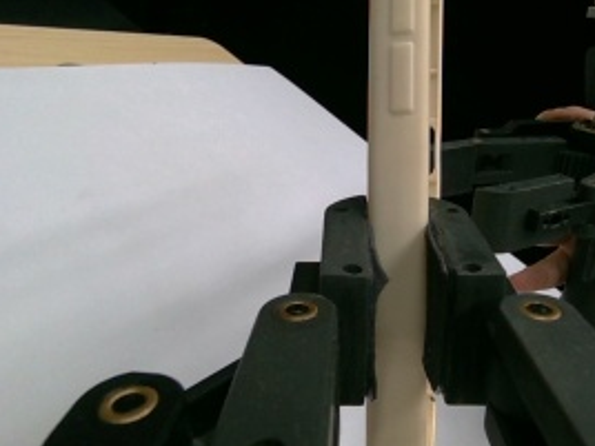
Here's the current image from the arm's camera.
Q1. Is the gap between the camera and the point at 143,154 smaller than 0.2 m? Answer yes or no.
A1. no

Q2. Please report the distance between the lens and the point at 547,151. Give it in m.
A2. 0.213

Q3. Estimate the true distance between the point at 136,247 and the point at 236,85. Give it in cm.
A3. 28.9

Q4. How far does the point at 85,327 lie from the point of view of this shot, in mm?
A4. 250

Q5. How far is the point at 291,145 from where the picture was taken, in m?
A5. 0.493

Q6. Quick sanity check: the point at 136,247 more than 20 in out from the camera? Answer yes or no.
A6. no

